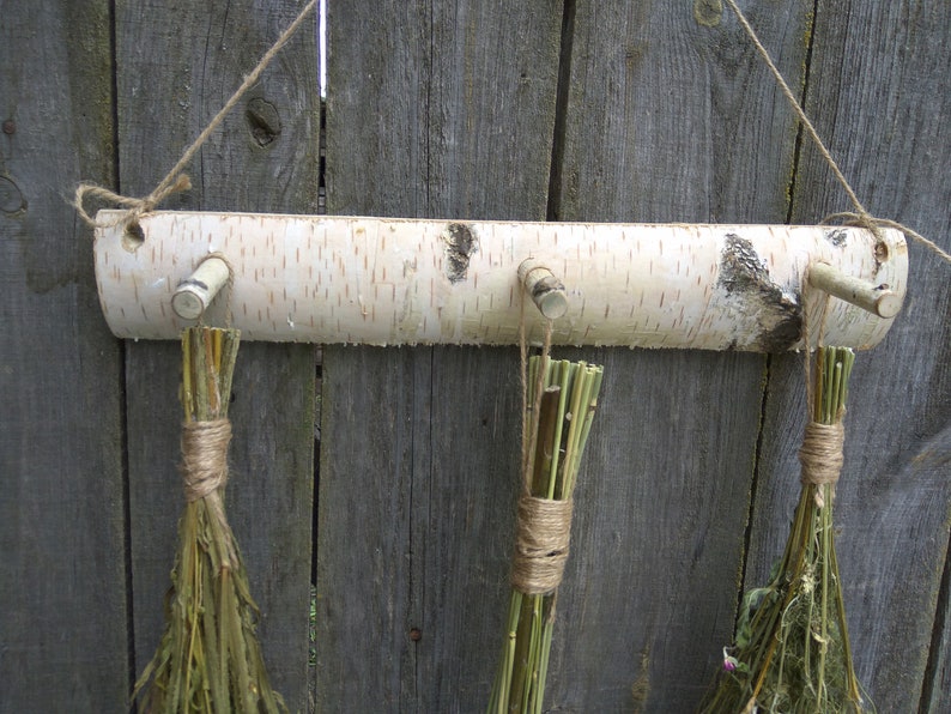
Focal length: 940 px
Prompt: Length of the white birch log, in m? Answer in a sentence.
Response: The overall length of the white birch log works out to 0.401 m.

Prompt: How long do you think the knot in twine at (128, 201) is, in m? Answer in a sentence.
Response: Measured end to end, the knot in twine at (128, 201) is approximately 0.057 m.

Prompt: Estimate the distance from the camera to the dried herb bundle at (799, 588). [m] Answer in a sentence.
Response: From the look of it, the dried herb bundle at (799, 588) is 0.477 m from the camera.

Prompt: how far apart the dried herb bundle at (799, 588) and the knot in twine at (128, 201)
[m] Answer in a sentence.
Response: Taking depth into account, the dried herb bundle at (799, 588) and the knot in twine at (128, 201) are 0.388 m apart.

